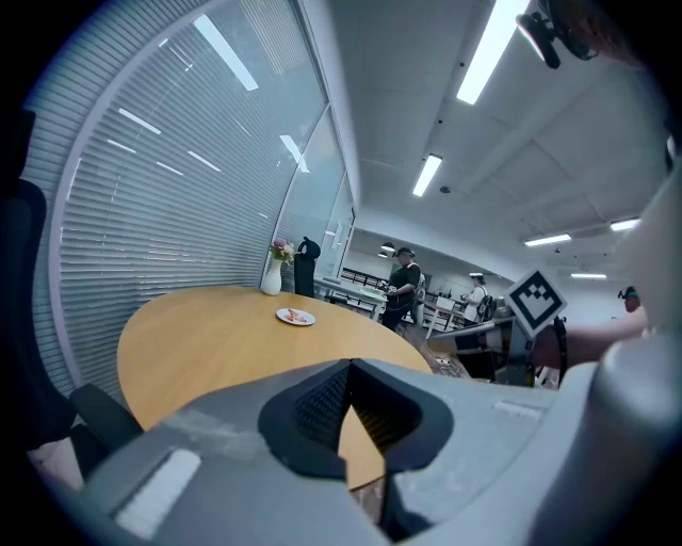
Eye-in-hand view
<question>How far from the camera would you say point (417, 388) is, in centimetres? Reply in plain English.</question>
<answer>The camera sees point (417, 388) at a depth of 6.3 centimetres.</answer>
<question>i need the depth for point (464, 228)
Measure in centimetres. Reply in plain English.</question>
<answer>From the lens, point (464, 228) is about 364.4 centimetres away.</answer>
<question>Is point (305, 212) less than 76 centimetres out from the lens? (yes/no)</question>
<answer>No.</answer>
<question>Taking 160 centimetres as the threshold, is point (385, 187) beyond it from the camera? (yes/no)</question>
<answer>Yes.</answer>
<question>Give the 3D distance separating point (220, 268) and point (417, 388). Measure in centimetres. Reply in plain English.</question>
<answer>The straight-line distance between point (220, 268) and point (417, 388) is 96.8 centimetres.</answer>
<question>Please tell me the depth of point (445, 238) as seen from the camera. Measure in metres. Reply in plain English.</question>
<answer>Point (445, 238) is at a depth of 3.763 metres.</answer>
